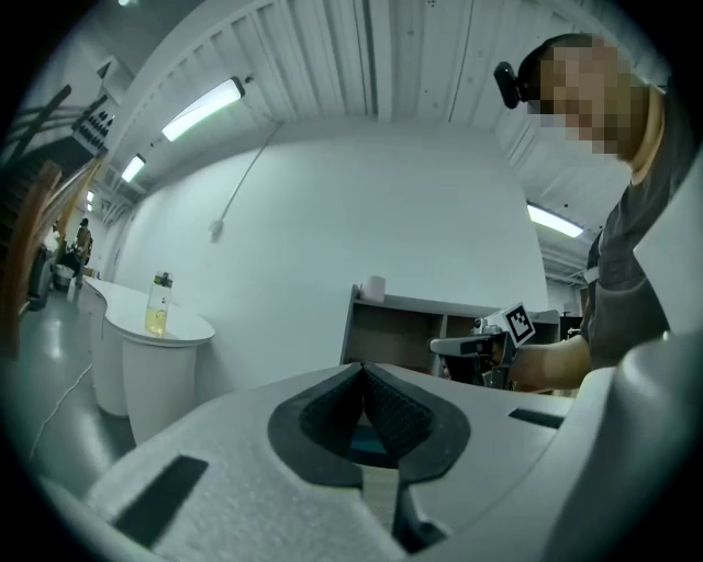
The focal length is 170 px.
- how far the spot at (488, 209) from the cup at (376, 289)
Roughly is fine. Answer in a sentence.
- Between the spot at (488, 209) and the cup at (376, 289), the distance is 79 centimeters.
- Could you work out the distance between the spot at (409, 358) and the spot at (263, 279)? Roughly is fine. Answer in a sentence.
- The Euclidean distance from the spot at (409, 358) to the spot at (263, 279) measures 75 centimeters.
- Which one's nearer, the cup at (376, 289) or the spot at (313, 163)? Answer in a sentence.
- Comparing the cup at (376, 289) with the spot at (313, 163), the nearer to the camera is the cup at (376, 289).
- Depth estimate for the spot at (495, 294), please. Roughly is fine. Answer in a sentence.
- The camera sees the spot at (495, 294) at a depth of 60 centimeters.
